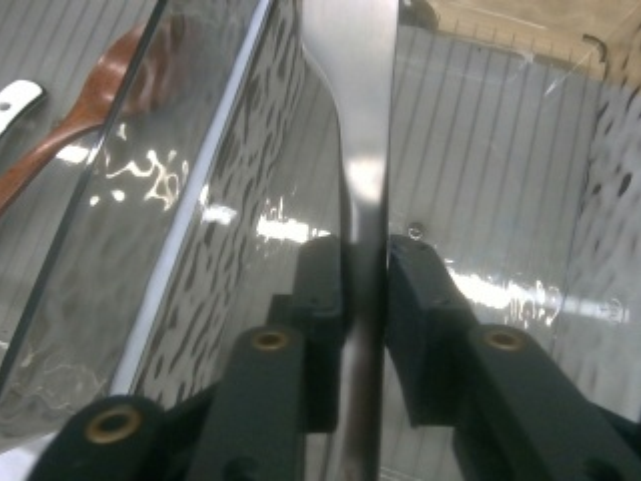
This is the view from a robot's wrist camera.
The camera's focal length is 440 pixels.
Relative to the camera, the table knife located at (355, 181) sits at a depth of 84 millimetres.
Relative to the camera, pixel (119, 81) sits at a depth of 206 millimetres.
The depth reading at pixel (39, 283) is 138 millimetres.
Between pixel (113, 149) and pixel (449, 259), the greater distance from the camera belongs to pixel (449, 259).
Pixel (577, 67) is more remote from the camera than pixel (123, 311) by 31 millimetres.
